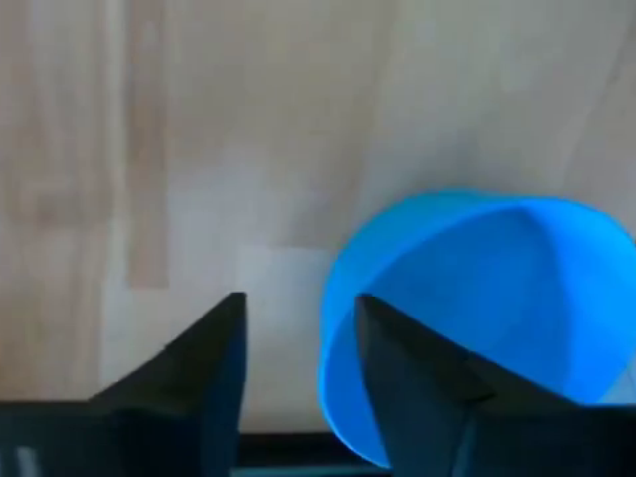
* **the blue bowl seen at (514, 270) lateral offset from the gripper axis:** 9.7 cm to the right
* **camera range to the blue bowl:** 18.6 cm
